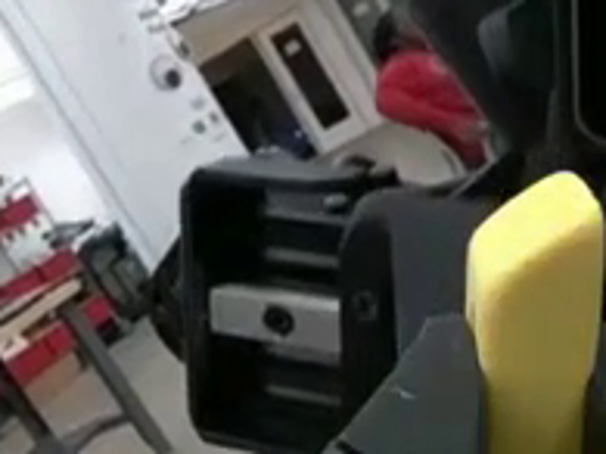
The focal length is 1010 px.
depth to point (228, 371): 21.1 cm
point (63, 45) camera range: 433.0 cm
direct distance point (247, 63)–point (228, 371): 479.9 cm
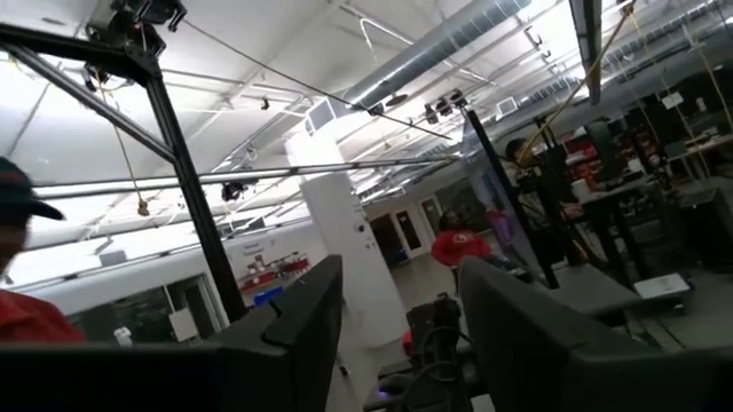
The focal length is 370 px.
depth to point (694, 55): 448.1 cm
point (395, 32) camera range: 354.8 cm
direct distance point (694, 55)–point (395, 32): 383.2 cm
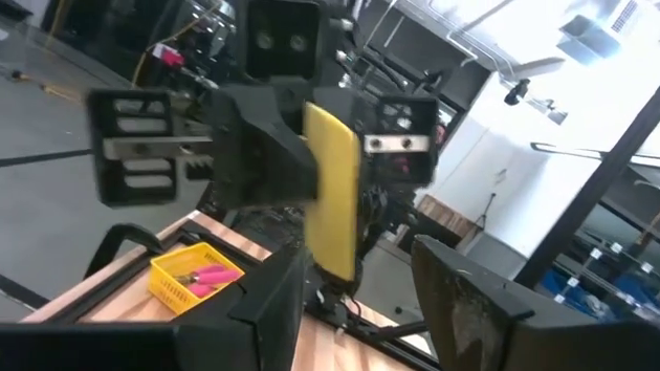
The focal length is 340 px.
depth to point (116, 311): 50.0 cm
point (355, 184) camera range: 10.8 cm
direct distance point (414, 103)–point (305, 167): 11.5 cm
